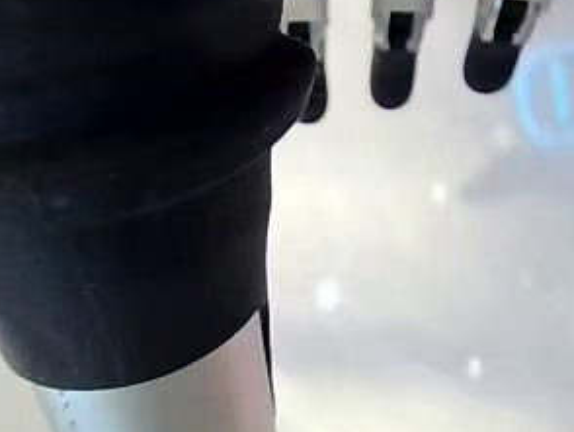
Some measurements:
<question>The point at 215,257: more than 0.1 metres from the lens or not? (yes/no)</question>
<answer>No</answer>
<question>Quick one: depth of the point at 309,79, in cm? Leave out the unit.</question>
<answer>7.3</answer>
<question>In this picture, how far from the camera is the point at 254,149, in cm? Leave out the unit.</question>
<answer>6.6</answer>
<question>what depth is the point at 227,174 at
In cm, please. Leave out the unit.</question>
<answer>6.4</answer>
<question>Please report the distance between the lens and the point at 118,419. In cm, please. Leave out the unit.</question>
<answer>8.1</answer>
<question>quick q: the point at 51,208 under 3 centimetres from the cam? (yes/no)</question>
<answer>No</answer>
